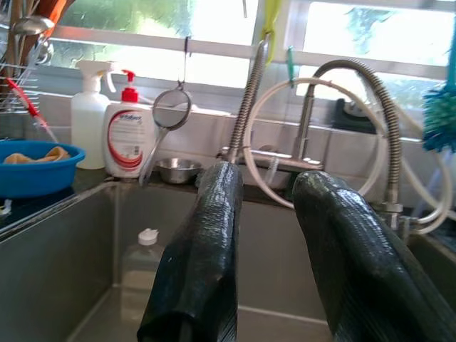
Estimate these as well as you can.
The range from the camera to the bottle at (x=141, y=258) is 463 millimetres.
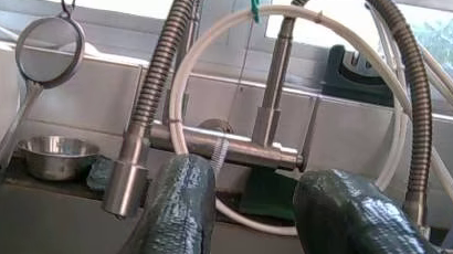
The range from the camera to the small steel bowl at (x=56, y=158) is 453 millimetres.
